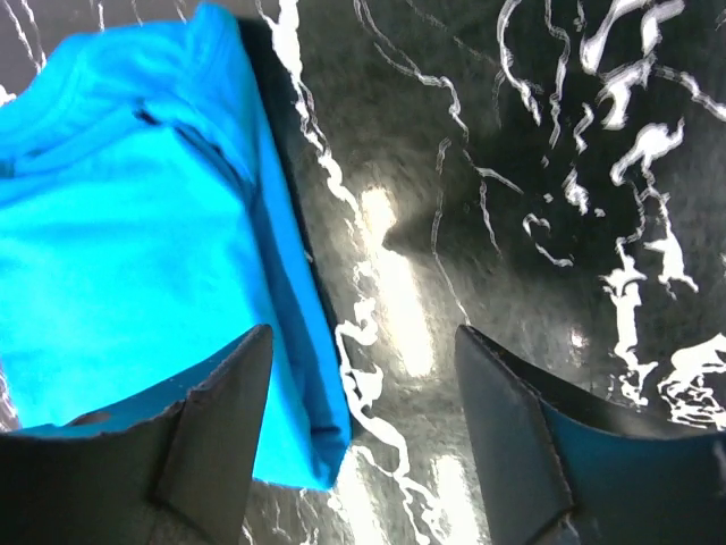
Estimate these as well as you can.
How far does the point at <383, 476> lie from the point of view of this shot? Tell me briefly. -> I'd say 9.2 inches.
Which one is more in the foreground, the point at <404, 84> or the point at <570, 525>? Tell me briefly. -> It looks like the point at <570, 525> is nearer.
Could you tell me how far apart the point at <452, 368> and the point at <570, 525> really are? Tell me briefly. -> Somewhere around 5.0 inches.
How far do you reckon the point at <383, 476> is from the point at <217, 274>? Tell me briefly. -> The distance is about 5.4 inches.
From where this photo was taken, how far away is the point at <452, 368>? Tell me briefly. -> Maybe 7.7 inches.
